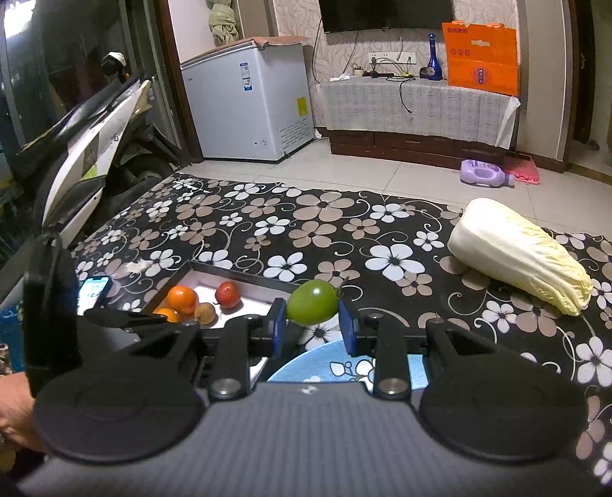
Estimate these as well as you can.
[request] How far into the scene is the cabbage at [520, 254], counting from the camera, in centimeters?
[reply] 24.6 cm.
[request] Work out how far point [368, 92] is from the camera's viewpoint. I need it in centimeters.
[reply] 150.7 cm.
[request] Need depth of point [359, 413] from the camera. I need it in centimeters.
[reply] 4.6 cm.
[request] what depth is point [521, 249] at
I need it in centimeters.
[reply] 24.5 cm.
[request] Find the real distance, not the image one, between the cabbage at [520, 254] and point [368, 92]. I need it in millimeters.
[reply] 1534 mm.
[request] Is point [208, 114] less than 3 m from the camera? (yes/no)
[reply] Yes.
